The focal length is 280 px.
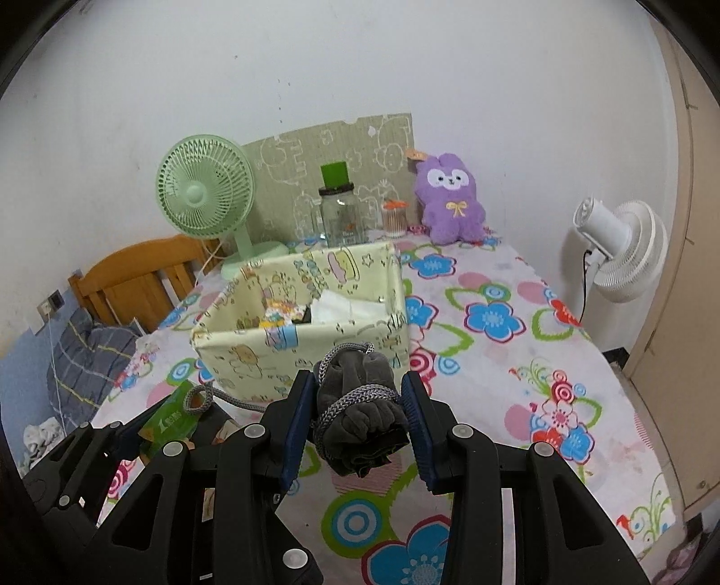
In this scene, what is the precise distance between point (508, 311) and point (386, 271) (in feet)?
0.57

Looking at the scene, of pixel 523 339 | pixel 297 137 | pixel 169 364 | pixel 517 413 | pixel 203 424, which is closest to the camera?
pixel 203 424

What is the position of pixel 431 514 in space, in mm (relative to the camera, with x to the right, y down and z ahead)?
(53, 150, 156)

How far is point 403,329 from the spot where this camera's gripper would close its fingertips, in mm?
85

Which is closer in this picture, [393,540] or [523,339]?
[393,540]

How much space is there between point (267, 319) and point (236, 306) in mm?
42

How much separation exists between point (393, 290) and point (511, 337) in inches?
6.63

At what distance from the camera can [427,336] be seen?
0.32 meters

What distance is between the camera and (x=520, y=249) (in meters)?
0.68

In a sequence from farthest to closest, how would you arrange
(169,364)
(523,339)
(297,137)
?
(297,137) > (169,364) > (523,339)

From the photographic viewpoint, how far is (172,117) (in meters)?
0.49

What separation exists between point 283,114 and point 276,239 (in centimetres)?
33.5

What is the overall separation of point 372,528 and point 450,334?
0.23 metres

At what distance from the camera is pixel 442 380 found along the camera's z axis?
0.861ft

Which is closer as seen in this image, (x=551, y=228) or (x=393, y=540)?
(x=393, y=540)

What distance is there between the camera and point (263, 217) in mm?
673

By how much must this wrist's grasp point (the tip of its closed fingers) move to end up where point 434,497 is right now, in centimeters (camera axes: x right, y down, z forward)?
(5.6, 10.5, 3.9)

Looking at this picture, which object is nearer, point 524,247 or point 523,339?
point 523,339

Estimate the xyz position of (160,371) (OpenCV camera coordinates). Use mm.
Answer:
(-302, 96, 338)

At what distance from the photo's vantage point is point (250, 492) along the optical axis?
0.05m

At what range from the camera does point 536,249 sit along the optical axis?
0.67m

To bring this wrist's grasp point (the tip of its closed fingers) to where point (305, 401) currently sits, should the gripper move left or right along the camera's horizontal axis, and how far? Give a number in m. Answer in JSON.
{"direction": "left", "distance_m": 0.021}

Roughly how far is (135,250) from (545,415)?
1.08 meters

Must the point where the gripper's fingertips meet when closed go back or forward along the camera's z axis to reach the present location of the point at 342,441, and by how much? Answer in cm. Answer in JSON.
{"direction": "back", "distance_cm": 3.4}

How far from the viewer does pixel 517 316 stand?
318mm

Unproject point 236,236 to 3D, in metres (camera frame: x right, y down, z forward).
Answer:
(-0.277, -0.163, 0.571)

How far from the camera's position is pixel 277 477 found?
0.06 meters
